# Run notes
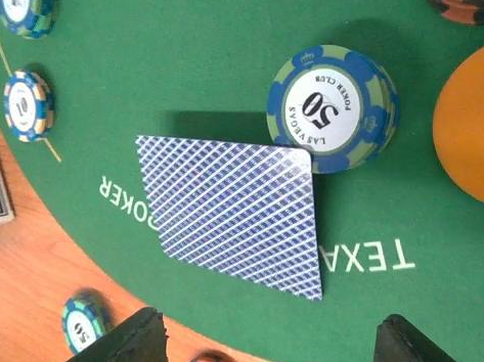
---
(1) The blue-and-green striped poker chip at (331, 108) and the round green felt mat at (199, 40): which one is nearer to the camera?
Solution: The blue-and-green striped poker chip.
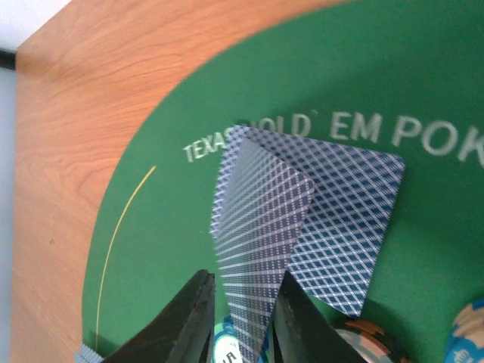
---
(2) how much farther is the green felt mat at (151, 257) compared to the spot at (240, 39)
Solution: Roughly 5.9 centimetres.
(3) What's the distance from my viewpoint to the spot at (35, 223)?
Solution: Roughly 44.0 centimetres.
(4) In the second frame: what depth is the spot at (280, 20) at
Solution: Roughly 14.0 centimetres.
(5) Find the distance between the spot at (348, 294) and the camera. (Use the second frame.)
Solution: Roughly 11.4 centimetres.
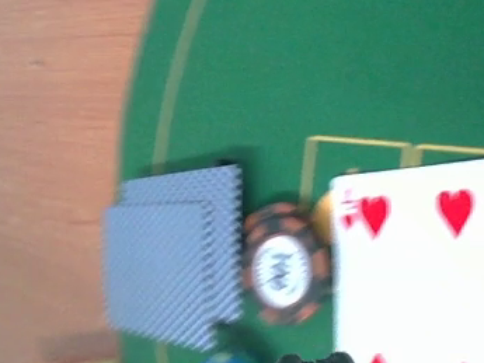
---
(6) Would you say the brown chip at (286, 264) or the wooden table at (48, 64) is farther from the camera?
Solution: The wooden table.
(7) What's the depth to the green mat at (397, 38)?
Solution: Roughly 18.2 centimetres.
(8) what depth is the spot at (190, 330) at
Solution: Roughly 23.9 centimetres.
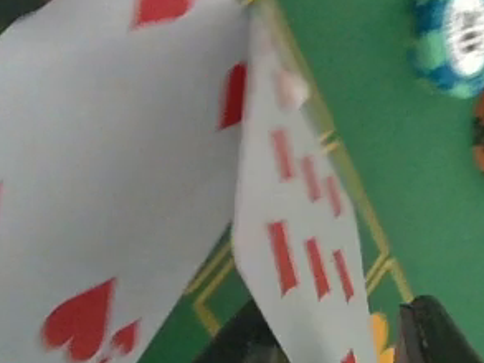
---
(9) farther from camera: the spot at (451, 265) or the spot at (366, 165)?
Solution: The spot at (451, 265).
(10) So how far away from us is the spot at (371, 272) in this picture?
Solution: Roughly 18.4 centimetres.
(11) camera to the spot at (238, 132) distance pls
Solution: Roughly 14.4 centimetres.
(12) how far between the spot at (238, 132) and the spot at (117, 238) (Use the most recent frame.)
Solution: Roughly 3.5 centimetres.
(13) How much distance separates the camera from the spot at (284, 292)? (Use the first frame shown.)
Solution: Roughly 16.2 centimetres.
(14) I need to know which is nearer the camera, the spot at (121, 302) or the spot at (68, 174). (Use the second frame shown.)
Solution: The spot at (121, 302).
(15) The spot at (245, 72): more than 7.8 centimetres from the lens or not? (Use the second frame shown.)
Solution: Yes.
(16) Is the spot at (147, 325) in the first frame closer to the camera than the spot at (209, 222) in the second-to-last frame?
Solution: Yes.
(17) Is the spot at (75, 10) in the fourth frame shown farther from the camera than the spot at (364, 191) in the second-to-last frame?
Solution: No.
